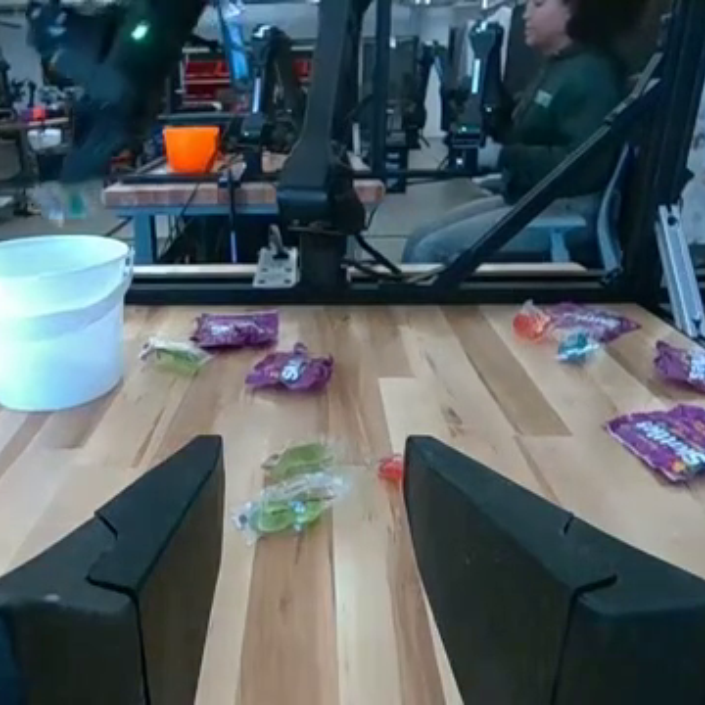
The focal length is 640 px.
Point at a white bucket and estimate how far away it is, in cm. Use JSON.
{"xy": [36, 286], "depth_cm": 46.3}
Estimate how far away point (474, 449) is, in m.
0.443
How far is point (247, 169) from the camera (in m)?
1.811
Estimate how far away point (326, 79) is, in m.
0.673
